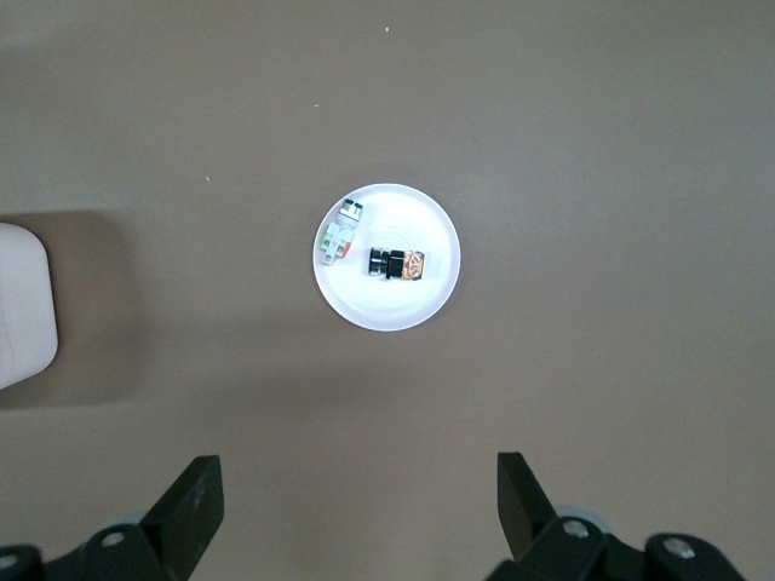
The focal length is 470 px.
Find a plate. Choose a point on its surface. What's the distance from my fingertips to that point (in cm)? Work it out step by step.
Where the fingertips would meet: at (359, 462), depth: about 16.4 cm
Plate: at (402, 218), depth: about 59.8 cm
Forward = object depth - fingertip depth = 59.8 - 16.4 = 43.4 cm
Right of the fingertips: about 2.6 cm
Down from the fingertips: about -15.4 cm
Distance = sqrt(forward^2 + right^2 + down^2) = sqrt(43.4^2 + 2.6^2 + (-15.4)^2) = 46.1 cm
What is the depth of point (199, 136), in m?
0.60
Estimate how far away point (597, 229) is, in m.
0.60
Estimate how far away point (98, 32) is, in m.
0.59
